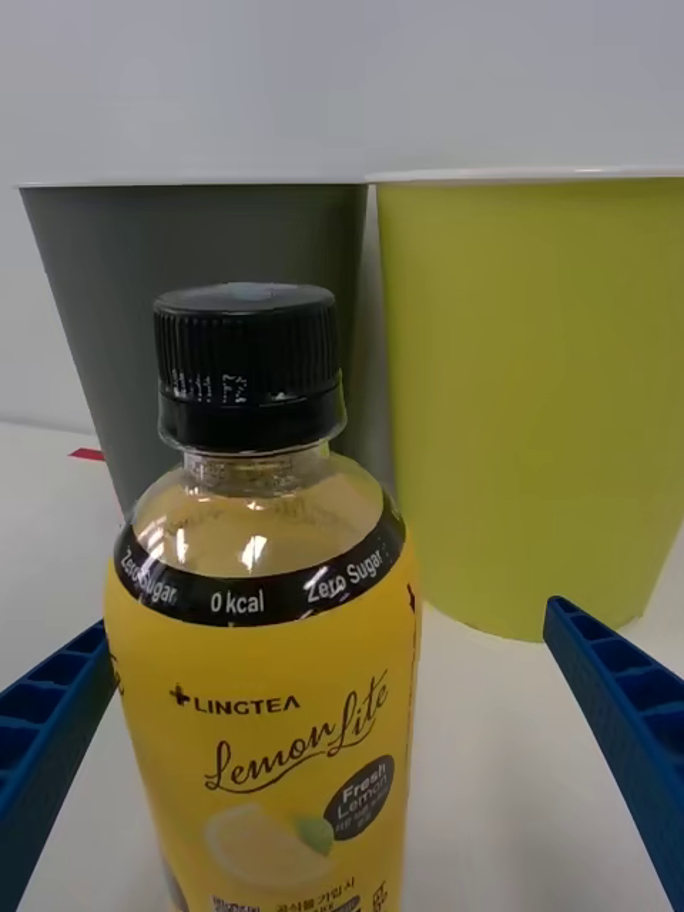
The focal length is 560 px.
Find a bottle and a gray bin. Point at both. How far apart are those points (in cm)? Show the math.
Bottle: at (264, 683), depth ≈ 8.6 cm
Gray bin: at (120, 299), depth ≈ 28.1 cm
Gap across the image ≈ 15.1 cm
Depth gap = 28.1 - 8.6 = 19.5 cm
Straight-line distance = sqrt(gap across the image^2 + depth gap^2) = sqrt(15.1^2 + 19.5^2) = 24.7 cm
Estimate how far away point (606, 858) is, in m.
0.205
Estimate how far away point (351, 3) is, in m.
0.349
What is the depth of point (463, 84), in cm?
35.1
